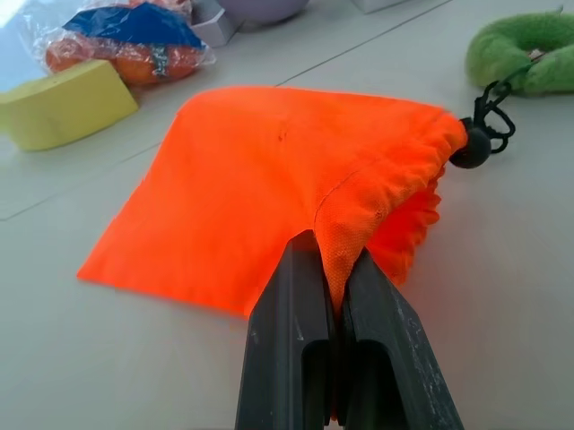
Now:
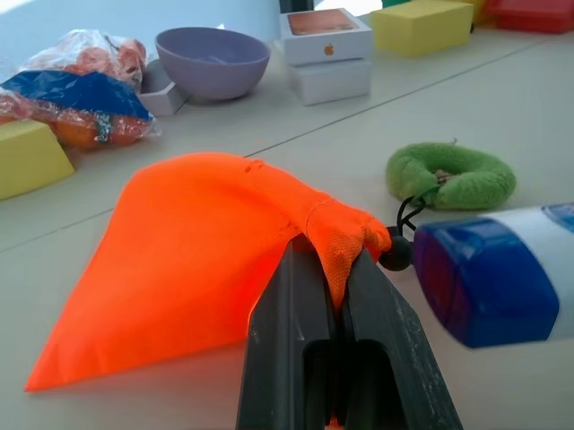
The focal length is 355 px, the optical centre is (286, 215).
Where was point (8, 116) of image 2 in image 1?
[74, 58]
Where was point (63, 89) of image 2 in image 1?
[118, 24]
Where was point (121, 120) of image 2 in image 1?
[175, 51]
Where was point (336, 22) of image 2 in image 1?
out of view
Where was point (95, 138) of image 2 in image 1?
[153, 72]
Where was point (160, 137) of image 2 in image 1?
[214, 65]
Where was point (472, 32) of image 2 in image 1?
out of view
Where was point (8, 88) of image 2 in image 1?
[70, 29]
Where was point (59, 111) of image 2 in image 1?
[118, 47]
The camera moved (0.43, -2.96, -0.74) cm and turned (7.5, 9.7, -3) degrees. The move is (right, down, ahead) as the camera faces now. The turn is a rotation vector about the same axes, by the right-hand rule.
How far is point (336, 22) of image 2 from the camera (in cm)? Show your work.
In image 1: out of view, so can't triangulate
Estimated depth ≈ 41.6 cm
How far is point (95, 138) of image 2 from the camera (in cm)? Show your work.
In image 1: (153, 72)
Lens distortion: small
With the camera's turn undone = (153, 72) rotated by (-7.5, -9.7, 3) degrees = (94, 106)
Shift in y = 106 - 138 = -32 px
Pixels from centre = 106 - 215 = -109 px
Depth = (focal length * move down - pixels from centre * move ahead) / shift = (355 * (-2.96) - (-109) * (-0.74)) / (-32) = (-1050.8 - 80.66) / (-32) = -1131.46 / (-32) = 35.4 cm
